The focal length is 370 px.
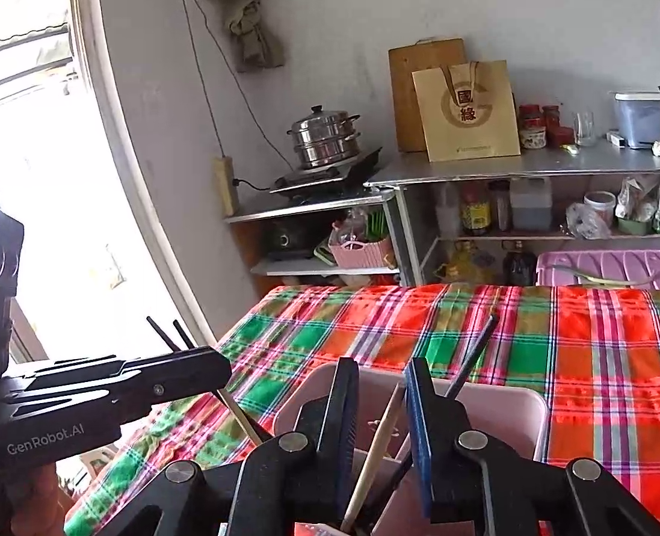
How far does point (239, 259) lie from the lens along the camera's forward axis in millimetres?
1568

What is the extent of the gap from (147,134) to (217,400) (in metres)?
1.111

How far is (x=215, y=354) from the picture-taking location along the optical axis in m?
0.170

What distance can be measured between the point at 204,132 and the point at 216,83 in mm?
234

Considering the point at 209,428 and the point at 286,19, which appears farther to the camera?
the point at 286,19

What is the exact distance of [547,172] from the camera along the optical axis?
2.784 feet

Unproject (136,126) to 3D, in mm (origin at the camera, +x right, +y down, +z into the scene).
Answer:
(-714, -507, 1138)

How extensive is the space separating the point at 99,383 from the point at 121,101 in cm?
131.9

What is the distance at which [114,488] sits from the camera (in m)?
0.343

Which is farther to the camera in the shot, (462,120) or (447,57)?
(447,57)

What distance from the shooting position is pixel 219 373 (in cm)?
16.8

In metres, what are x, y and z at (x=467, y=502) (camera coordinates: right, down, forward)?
(0.027, 0.048, 0.061)

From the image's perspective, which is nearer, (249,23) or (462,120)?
(462,120)

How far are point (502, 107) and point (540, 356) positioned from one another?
942 millimetres

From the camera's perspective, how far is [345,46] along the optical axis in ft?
4.551

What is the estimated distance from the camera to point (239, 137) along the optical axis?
1.516 m

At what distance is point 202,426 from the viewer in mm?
413
